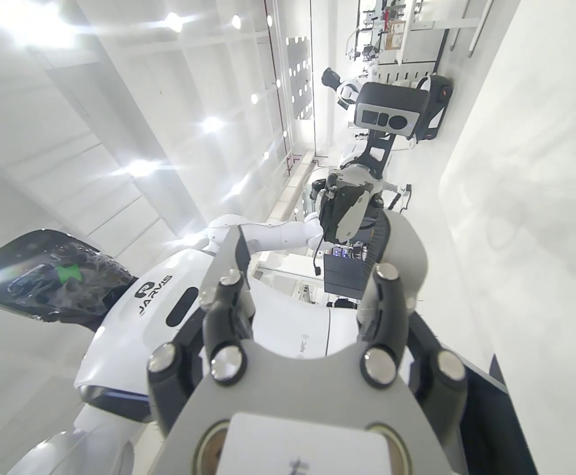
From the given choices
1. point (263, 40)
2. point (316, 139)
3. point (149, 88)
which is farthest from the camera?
point (316, 139)

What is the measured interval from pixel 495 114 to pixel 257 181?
22.518ft

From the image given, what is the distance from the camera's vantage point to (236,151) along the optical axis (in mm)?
5812

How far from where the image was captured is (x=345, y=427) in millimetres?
49

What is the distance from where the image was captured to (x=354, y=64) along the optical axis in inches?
220.92

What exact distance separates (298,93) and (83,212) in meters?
6.49

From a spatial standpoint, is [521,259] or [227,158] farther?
[227,158]

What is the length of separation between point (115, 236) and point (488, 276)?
5.94m

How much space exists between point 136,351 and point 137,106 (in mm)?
5236

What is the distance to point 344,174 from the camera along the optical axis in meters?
0.26

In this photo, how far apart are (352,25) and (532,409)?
7.35 meters

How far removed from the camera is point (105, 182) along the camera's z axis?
4078 millimetres

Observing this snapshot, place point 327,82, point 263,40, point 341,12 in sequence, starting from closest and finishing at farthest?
point 327,82
point 341,12
point 263,40

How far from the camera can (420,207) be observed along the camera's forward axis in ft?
9.27

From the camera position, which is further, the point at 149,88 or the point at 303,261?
the point at 303,261

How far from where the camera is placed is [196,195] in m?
5.13

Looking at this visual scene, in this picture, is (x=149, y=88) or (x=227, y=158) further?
(x=227, y=158)

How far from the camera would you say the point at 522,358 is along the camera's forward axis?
0.732 ft

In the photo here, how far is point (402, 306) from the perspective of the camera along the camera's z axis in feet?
0.24

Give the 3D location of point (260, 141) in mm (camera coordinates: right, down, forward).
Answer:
(-1456, -2614, 6469)

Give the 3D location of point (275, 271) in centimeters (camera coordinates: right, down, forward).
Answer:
(-82.4, 136.7, 557.7)

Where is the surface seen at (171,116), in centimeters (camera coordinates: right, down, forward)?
(-287.5, -228.0, 431.0)

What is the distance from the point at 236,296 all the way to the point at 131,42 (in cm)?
564.6
